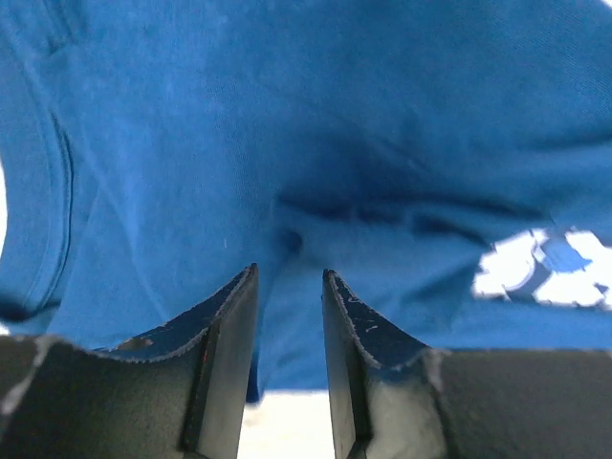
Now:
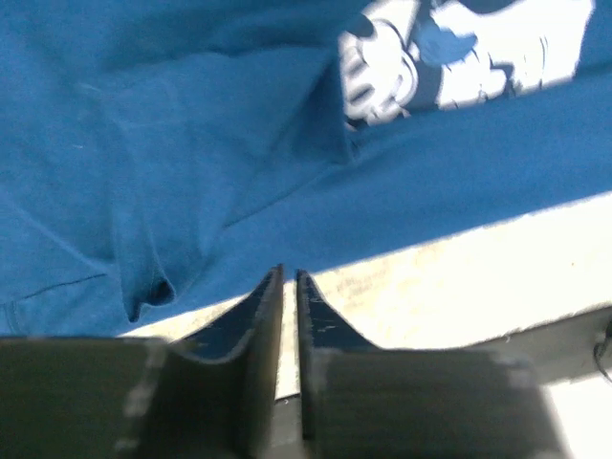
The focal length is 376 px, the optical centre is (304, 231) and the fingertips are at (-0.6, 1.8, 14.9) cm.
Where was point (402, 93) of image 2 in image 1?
[512, 282]
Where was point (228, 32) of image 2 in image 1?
[415, 213]
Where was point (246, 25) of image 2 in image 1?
[430, 212]
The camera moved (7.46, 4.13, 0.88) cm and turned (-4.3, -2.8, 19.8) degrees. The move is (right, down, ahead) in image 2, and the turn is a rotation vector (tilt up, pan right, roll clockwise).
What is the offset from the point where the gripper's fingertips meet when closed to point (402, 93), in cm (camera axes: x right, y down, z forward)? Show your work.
Same point in image 1: (512, 282)
Lens distortion: small
Without the rotation = (512, 282) rotated by (4.3, 2.8, -19.8) degrees = (537, 177)
Disparity in x = 537 − 402 = 135 px
Pixels from centre = 537 − 304 = 233 px
Depth = (focal length × move right − pixels from centre × move ahead) ÷ disparity = (376 × 7.46 − 233 × 0.88) ÷ 135 = (2804.96 − 205.04) ÷ 135 = 2599.92 ÷ 135 = 19.3 cm
Right of the camera = (x − centre x) × depth ÷ focal length = (402 − 304) × 19.3 ÷ 376 = 5.0 cm
Down from the camera = (y − centre y) × depth ÷ focal length = (93 − 231) × 19.3 ÷ 376 = -7.1 cm
Offset = (right, down, depth) − fingertips = (5.0, -7.1, 19.3) − (-0.6, 1.8, 14.9) = (5.6, -8.9, 4.4) cm
Would the fingertips close on that exact spot? no
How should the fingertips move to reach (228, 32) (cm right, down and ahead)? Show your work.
Same point in image 1: (415, 213)
Lens distortion: small
Without the rotation = (415, 213) rotated by (4.3, 2.8, -19.8) degrees = (418, 144)
Disparity in x = 418 − 228 = 190 px
Pixels from centre = 418 − 304 = 114 px
Depth = (focal length × move right − pixels from centre × move ahead) ÷ disparity = (376 × 7.46 − 114 × 0.88) ÷ 190 = (2804.96 − 100.32) ÷ 190 = 2704.64 ÷ 190 = 14.2 cm
Right of the camera = (x − centre x) × depth ÷ focal length = (228 − 304) × 14.2 ÷ 376 = -2.9 cm
Down from the camera = (y − centre y) × depth ÷ focal length = (32 − 231) × 14.2 ÷ 376 = -7.5 cm
Offset = (right, down, depth) − fingertips = (-2.9, -7.5, 14.2) − (-0.6, 1.8, 14.9) = (-2.3, -9.3, -0.7) cm
Would the fingertips close on that exact spot? no
